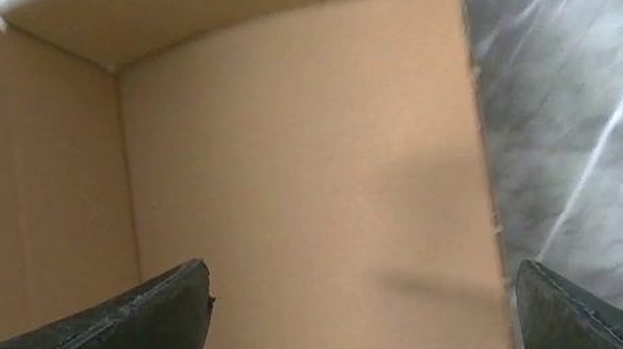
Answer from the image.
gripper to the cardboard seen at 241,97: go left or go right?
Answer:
left
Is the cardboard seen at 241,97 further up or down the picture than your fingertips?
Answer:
up
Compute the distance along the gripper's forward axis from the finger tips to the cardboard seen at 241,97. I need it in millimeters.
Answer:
120
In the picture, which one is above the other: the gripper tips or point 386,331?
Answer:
the gripper tips
